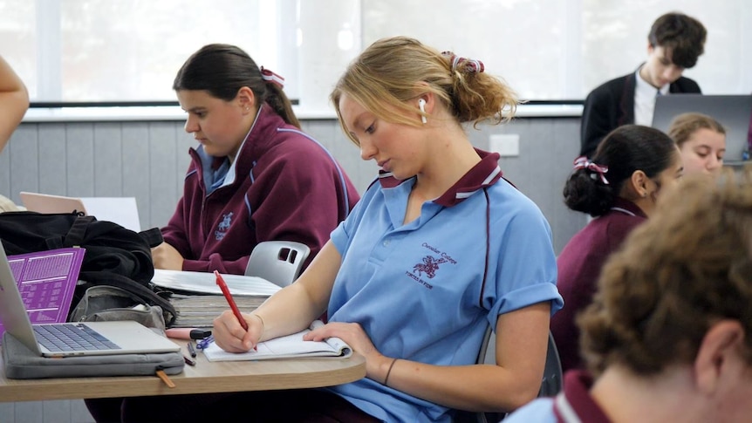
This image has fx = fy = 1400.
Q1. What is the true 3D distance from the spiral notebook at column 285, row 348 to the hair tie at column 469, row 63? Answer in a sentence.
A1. I'd say 60 cm.

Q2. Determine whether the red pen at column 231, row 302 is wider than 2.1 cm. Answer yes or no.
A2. no

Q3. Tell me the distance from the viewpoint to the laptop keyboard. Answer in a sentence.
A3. It's 207 cm away.

